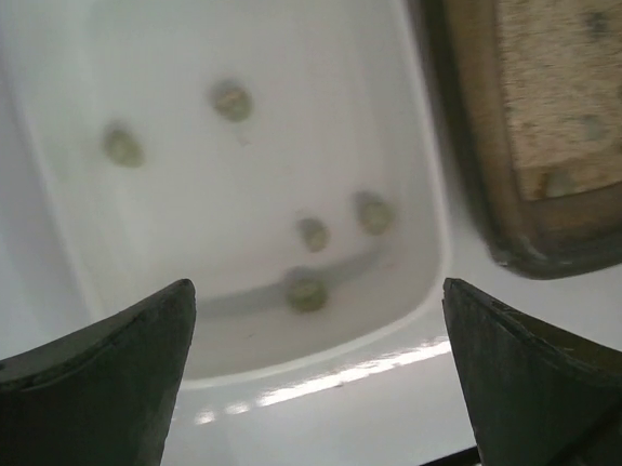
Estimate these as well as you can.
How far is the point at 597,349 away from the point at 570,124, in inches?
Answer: 16 inches
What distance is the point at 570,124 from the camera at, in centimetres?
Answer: 40 centimetres
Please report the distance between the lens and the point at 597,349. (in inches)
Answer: 3 inches
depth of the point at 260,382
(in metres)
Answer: 0.40 metres
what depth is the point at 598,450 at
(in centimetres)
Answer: 6 centimetres
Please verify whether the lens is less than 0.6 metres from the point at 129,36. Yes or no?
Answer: yes
